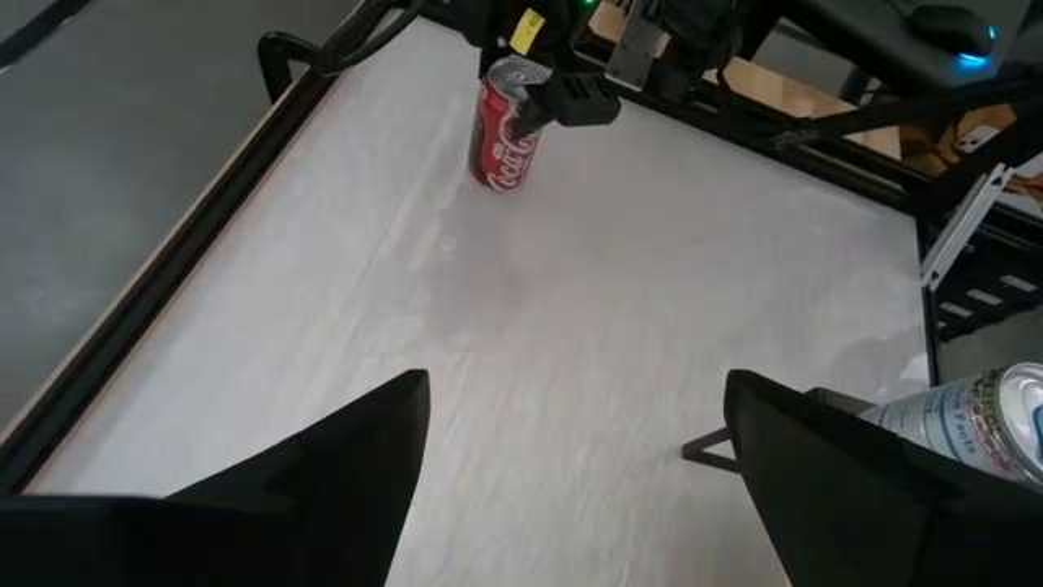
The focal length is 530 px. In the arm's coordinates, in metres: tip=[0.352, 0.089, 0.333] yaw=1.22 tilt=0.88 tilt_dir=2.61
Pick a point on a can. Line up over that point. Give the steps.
Can: pixel (501, 154)
Going straight down, the gripper lands at: (446, 538)
Error right in the picture ≈ 0.021 m
Error up in the picture ≈ 0.328 m
Picture right, in the arm's axes = (cos(yaw), sin(yaw)) = (cos(1.22), sin(1.22)) = (0.344, 0.939)
Picture up, in the arm's axes = (-sin(yaw), cos(yaw)) = (-0.939, 0.344)
Move = error right × picture right + error up × picture up = 0.021 × (0.344, 0.939) + 0.328 × (-0.939, 0.344) = (-0.301, 0.133) m
New position = tip + move = (0.352, 0.089) + (-0.301, 0.133) = (0.051, 0.222) m
Length of the move = √((-0.301)² + 0.133²) = 0.329 m
Lined up to begin with (within 0.02 m)? 0.329 ≥ 0.02, so no
